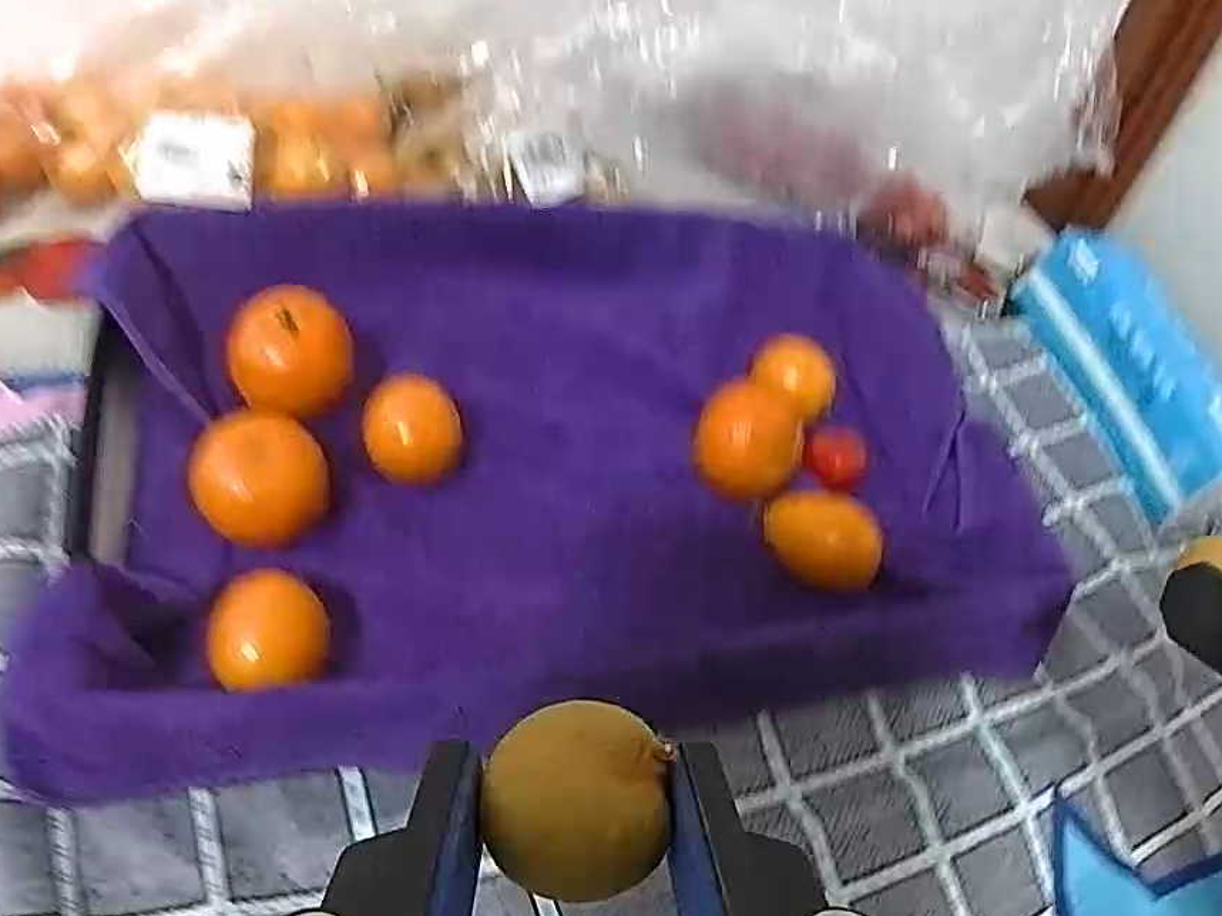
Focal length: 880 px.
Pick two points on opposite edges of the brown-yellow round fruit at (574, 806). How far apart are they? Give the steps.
Real size ~ 2.9 cm
Edges: (573, 904), (577, 701)
Size in pixels = sqrt((577 - 573)**2 + (904 - 701)**2) = 203 px
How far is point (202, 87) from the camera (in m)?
0.326
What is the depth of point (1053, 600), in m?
0.279
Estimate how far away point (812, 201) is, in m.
0.398
